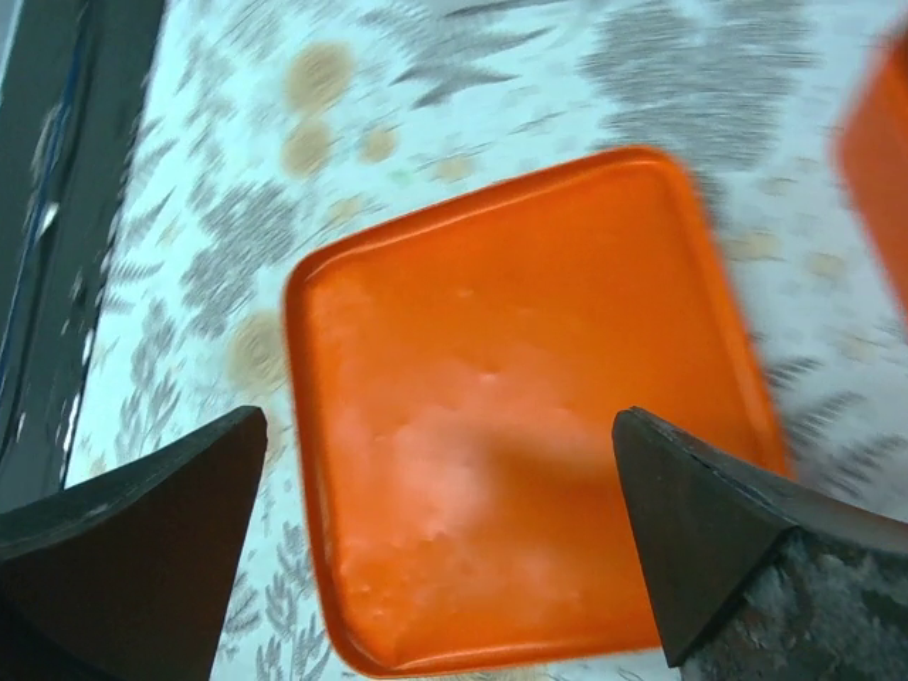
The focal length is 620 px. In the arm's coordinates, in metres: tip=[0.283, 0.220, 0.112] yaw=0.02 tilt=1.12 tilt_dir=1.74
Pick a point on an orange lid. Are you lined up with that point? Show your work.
Orange lid: at (525, 311)
Spot straight below the gripper: (519, 447)
Error right in the picture ≈ 0.005 m
Error up in the picture ≈ 0.057 m
Picture right, in the arm's axes = (cos(yaw), sin(yaw)) = (cos(0.02), sin(0.02)) = (1.000, 0.020)
Picture up, in the arm's axes = (-sin(yaw), cos(yaw)) = (-0.020, 1.000)
Move = error right × picture right + error up × picture up = 0.005 × (1.000, 0.020) + 0.057 × (-0.020, 1.000) = (0.004, 0.057) m
Goal = tip + move = (0.283, 0.220) + (0.004, 0.057) = (0.287, 0.277) m
Distance to move = √(0.004² + 0.057²) = 0.057 m
Lined up (within 0.02 m)? 0.057 ≥ 0.02, so no
